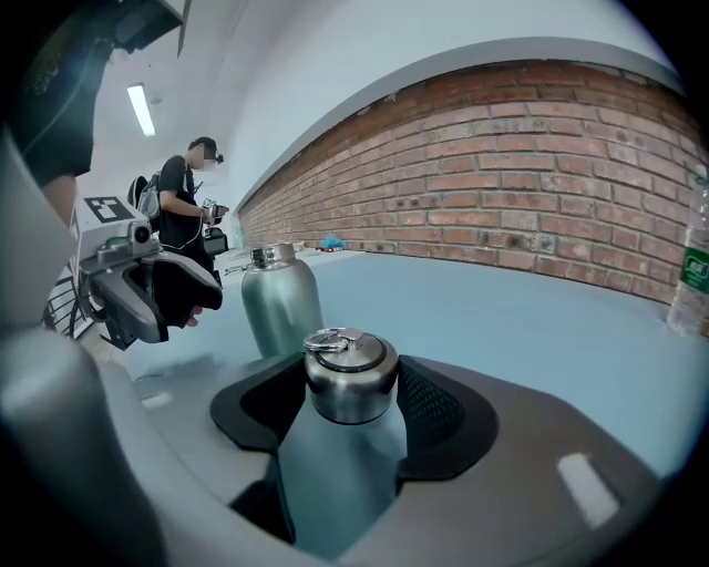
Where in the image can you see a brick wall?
(532, 189)

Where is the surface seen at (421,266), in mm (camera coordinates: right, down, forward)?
(205, -43, 489)

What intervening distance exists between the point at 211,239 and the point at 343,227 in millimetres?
2075

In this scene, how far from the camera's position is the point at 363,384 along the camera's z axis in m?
0.069

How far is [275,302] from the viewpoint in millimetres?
125

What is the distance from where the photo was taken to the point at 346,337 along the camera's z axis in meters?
0.085

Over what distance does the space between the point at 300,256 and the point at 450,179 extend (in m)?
0.687

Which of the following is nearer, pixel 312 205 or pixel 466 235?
pixel 466 235

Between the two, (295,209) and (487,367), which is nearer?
(487,367)

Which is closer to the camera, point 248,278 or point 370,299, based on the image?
point 248,278

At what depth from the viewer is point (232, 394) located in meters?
0.045

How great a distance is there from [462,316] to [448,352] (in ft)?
0.289

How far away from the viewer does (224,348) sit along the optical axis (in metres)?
0.173

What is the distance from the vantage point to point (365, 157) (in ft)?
2.114

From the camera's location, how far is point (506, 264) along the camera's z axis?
396 millimetres

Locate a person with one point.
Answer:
(183, 212)

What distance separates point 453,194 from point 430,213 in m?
0.101

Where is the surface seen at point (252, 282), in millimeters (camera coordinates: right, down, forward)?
(-82, 2, 121)

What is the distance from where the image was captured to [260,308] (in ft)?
0.409
